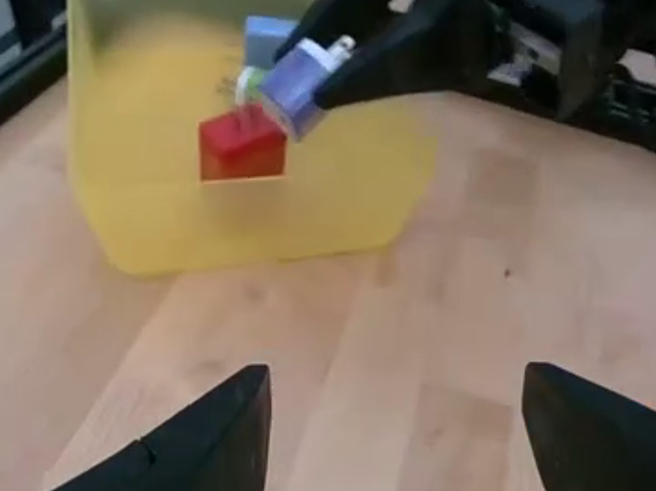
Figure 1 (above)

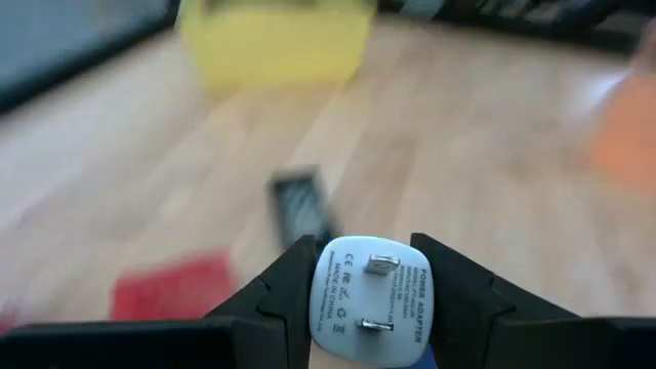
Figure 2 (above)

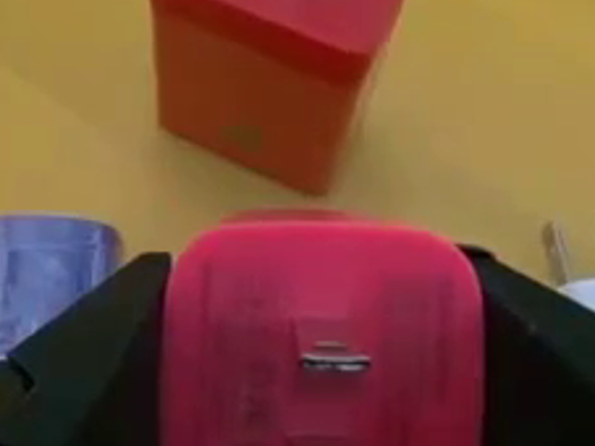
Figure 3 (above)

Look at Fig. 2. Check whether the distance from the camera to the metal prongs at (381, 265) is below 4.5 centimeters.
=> no
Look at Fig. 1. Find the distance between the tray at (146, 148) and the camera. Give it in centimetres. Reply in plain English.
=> It's 38.7 centimeters away.
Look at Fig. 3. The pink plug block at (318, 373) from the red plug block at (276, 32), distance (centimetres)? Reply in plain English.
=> 8.0 centimeters or so.
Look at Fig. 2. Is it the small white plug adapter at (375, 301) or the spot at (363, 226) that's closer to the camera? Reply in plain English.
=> Looks like the small white plug adapter at (375, 301).
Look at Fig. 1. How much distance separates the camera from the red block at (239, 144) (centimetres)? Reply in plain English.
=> It's roughly 30.9 centimeters from the lens.
